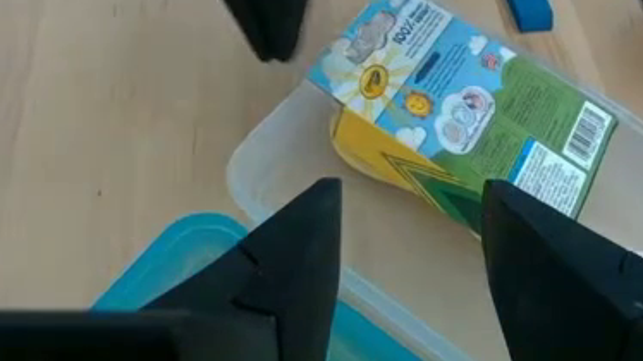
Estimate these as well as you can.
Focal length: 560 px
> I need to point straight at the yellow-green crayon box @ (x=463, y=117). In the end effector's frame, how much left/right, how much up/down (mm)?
Right 30mm; down 23mm.
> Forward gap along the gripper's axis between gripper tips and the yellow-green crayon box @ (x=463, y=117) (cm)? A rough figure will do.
11cm.
